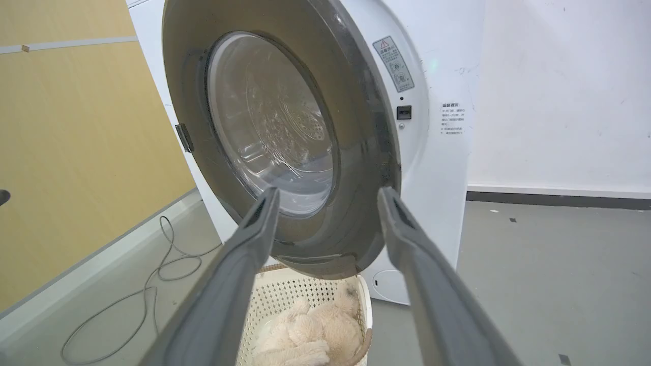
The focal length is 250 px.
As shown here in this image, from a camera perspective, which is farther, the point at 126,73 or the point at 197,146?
the point at 126,73

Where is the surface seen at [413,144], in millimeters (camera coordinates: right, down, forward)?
(147, -61, 406)

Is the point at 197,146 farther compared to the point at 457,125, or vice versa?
the point at 197,146

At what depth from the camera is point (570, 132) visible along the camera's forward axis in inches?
27.84

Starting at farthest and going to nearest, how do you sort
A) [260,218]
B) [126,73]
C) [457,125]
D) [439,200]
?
[126,73], [439,200], [457,125], [260,218]

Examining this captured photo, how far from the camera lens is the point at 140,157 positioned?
100.8cm

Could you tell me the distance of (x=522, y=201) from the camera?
84.7 centimetres

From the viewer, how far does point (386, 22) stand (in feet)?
1.10

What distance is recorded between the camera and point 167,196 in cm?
112.1

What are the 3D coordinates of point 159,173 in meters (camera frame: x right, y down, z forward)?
(-0.725, -0.039, 1.085)

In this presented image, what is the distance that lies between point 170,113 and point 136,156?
624mm

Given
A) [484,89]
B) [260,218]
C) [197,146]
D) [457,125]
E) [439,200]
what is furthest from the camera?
[484,89]

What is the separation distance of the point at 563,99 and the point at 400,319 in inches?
29.99

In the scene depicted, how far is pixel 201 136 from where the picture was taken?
20.06 inches

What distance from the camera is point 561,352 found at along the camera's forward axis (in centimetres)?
46.1

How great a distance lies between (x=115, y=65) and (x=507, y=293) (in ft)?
4.79

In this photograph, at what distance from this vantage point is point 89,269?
0.88 meters

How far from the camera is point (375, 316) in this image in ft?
1.95

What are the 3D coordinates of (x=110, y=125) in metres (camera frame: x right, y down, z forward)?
(-0.800, -0.211, 0.902)

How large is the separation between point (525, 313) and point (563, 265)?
20.8 cm

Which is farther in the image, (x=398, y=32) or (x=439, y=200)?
(x=439, y=200)

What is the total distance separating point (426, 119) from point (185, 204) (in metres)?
1.21

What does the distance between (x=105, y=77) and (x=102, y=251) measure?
65.1cm
